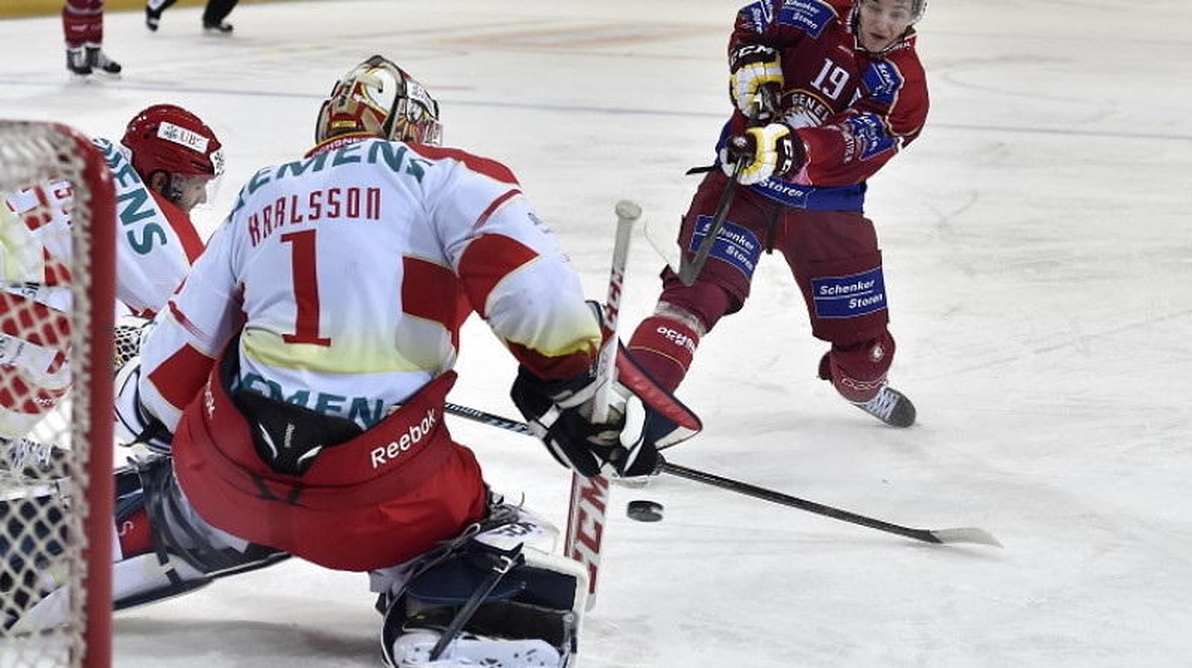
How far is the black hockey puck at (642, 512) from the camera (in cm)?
587.1
